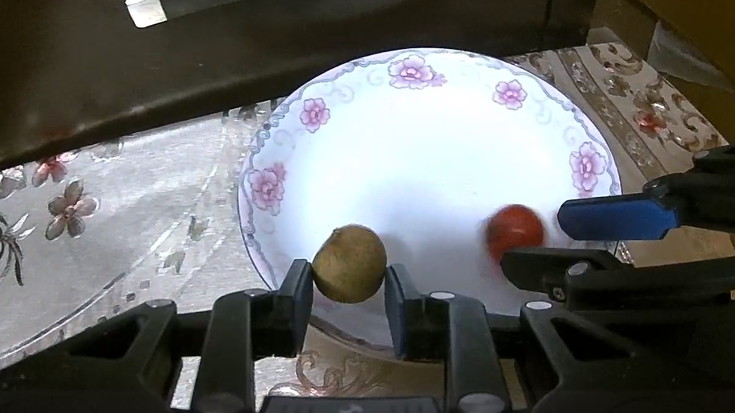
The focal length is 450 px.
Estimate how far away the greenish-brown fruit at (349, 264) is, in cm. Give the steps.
Real span ≈ 2.7 cm
Opposite edges: (349, 224), (349, 302)
Span in pixels = 302 − 224 = 78 px
Depth = focal length × real span / span in pixels = 450 × 2.7 / 78 = 15.6 cm
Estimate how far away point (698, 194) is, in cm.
11.7
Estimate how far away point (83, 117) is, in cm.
25.4
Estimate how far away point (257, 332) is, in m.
0.100
